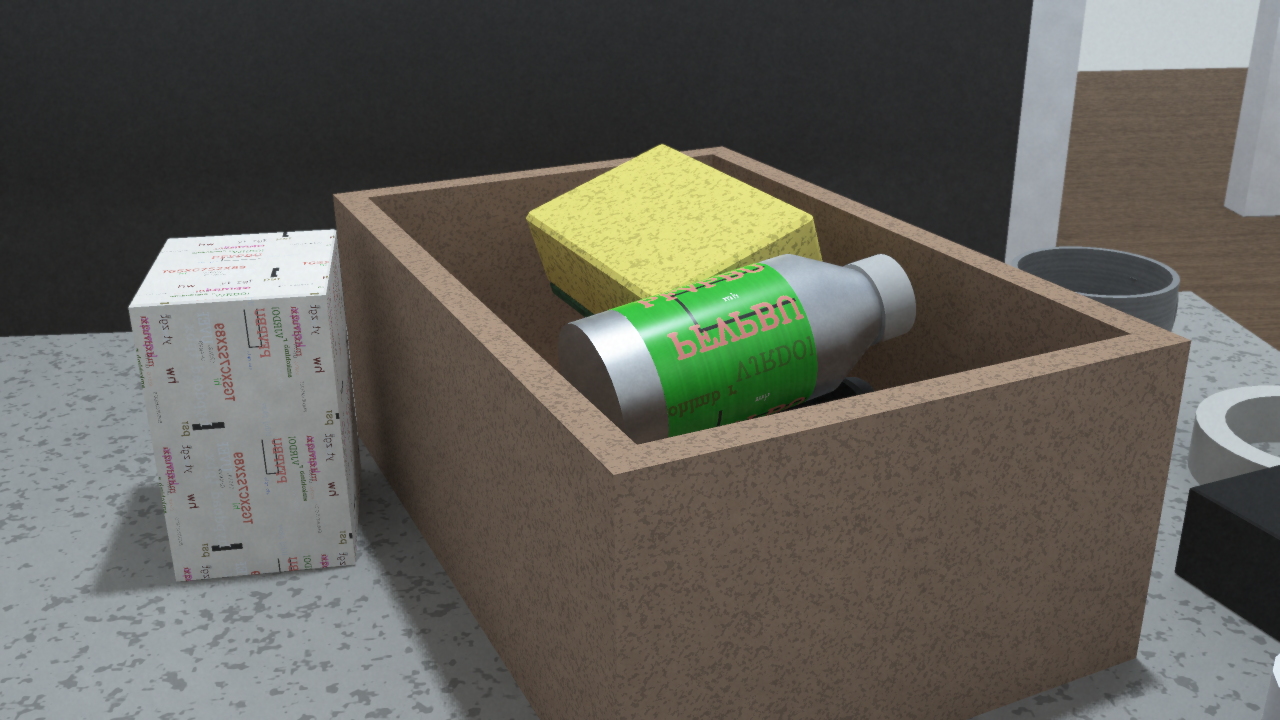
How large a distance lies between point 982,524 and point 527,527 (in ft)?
0.46

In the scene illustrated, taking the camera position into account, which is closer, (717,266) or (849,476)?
(849,476)

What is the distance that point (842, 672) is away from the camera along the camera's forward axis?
0.38 metres

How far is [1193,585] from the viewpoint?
48.5 centimetres

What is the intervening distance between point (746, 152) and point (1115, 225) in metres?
2.35

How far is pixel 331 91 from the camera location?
1027mm

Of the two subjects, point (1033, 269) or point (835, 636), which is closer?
point (835, 636)

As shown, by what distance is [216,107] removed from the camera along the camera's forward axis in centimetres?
102.4

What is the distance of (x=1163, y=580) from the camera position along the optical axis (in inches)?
19.21

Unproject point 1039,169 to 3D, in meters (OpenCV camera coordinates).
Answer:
(0.632, -0.301, 1.995)

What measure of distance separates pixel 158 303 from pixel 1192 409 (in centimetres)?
48.6

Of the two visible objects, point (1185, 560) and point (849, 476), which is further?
point (1185, 560)

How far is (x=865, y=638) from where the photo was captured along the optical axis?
37.8 cm

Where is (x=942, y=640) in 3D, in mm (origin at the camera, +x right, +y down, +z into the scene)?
(94, 88, 393)

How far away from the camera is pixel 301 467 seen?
0.48m

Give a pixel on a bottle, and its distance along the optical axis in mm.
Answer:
(734, 343), 400 mm

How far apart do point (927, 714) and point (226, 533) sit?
0.883 ft

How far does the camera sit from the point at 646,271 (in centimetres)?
46.3
